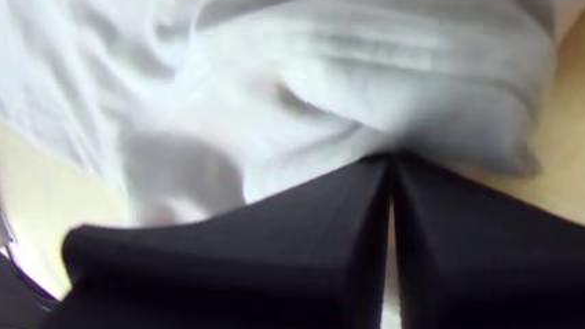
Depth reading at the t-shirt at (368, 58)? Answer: Roughly 4.2 in
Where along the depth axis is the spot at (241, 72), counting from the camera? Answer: Roughly 5.7 in
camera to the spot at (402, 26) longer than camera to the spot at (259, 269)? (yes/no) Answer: Yes
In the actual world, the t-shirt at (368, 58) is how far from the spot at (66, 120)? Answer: Roughly 8.0 in
